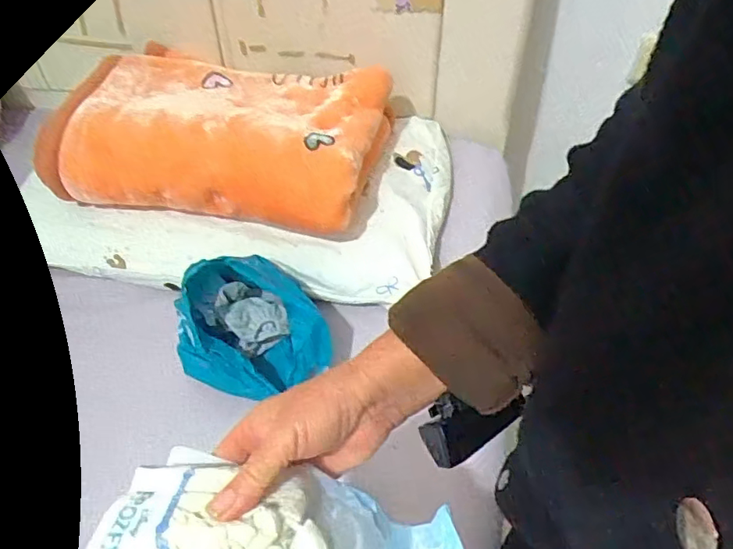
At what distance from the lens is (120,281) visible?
834 mm

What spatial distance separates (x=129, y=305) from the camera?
84.3cm

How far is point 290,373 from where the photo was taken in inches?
30.11

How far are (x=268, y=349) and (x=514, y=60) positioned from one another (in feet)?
2.069

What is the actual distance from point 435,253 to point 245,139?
319 mm

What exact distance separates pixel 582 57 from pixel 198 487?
39.77 inches

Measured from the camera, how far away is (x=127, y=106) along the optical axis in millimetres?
797

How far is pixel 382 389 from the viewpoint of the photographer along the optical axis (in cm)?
34.1

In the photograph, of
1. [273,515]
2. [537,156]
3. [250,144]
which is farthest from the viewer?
[537,156]

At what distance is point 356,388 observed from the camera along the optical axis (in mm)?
336

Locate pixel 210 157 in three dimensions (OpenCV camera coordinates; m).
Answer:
(-0.201, -0.150, 0.715)

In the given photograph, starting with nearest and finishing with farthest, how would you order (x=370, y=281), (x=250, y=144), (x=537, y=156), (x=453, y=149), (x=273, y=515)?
(x=273, y=515)
(x=250, y=144)
(x=370, y=281)
(x=453, y=149)
(x=537, y=156)

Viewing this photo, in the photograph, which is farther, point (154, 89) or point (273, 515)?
point (154, 89)

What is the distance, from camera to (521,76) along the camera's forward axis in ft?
3.198

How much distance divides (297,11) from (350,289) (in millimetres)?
477

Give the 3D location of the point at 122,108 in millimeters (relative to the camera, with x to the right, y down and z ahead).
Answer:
(-352, -240, 801)

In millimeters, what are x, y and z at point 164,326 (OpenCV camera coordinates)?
(-309, 79, 850)

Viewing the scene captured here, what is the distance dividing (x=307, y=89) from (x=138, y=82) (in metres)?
0.252

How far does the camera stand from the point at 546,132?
108.6 centimetres

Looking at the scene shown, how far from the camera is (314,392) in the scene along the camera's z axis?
1.114 ft

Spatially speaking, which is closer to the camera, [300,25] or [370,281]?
[370,281]

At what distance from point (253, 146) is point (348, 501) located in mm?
480

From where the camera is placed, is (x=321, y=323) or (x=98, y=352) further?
(x=98, y=352)
